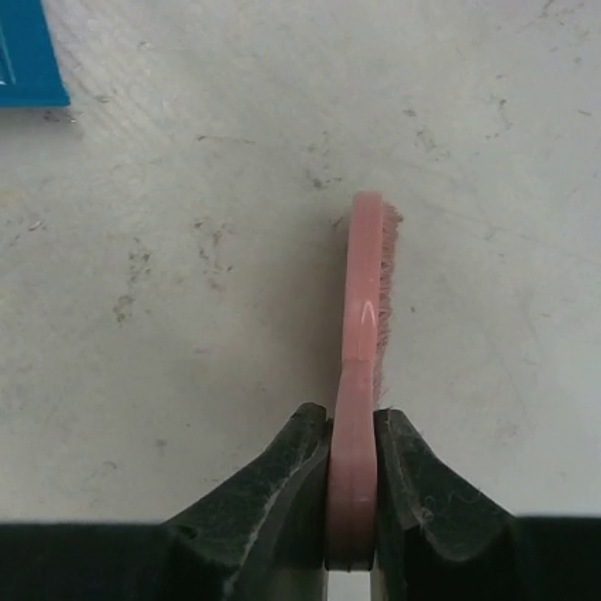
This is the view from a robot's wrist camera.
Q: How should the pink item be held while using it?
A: Firmly by the handle.
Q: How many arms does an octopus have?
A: An octopus has eight arms.
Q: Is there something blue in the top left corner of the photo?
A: Yes, part of a blue object is visible there.
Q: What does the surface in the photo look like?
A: It is a pale grey surface with scuffs and small dark marks.
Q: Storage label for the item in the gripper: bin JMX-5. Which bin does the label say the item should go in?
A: The label says it should go in bin JMX-5.
